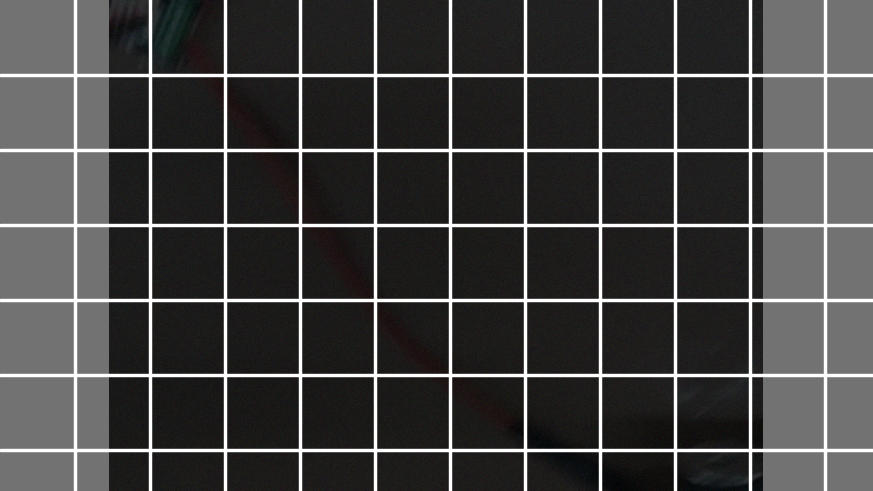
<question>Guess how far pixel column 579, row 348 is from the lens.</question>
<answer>about 36.3cm</answer>
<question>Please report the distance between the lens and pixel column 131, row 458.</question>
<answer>about 40.0cm</answer>
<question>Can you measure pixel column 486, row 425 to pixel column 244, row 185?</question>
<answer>about 13.5cm</answer>
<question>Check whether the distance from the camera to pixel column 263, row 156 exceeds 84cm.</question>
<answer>no</answer>
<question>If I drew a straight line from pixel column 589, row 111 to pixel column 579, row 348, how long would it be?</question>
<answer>about 9.0cm</answer>
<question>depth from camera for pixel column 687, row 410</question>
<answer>about 36.3cm</answer>
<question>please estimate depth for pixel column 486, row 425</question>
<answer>about 37.6cm</answer>
